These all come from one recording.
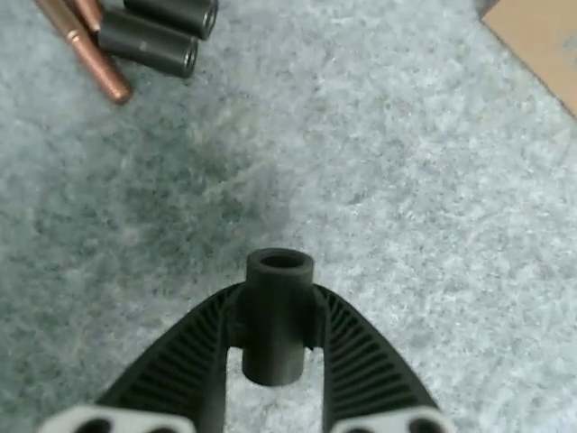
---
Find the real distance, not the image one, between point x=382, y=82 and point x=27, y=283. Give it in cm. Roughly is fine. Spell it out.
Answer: sixteen centimetres
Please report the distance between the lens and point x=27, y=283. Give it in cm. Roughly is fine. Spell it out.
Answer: fourteen centimetres
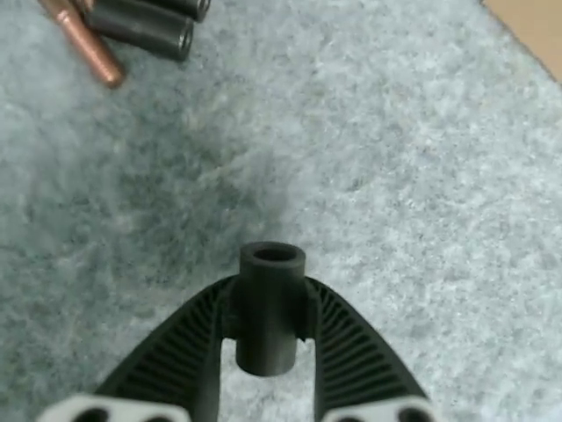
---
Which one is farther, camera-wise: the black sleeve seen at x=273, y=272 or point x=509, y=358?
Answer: point x=509, y=358
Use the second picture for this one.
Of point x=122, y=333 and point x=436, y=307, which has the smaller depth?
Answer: point x=122, y=333
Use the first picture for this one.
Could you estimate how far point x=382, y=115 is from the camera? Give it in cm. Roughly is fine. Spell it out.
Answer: eighteen centimetres
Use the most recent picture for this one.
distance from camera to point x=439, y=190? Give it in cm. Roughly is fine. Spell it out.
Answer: seventeen centimetres
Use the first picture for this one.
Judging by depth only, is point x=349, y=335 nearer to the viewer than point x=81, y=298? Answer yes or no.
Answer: yes
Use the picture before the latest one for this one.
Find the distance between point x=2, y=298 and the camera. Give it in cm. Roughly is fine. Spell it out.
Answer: fourteen centimetres
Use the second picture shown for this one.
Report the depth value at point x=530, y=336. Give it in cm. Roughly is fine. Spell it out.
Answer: seventeen centimetres
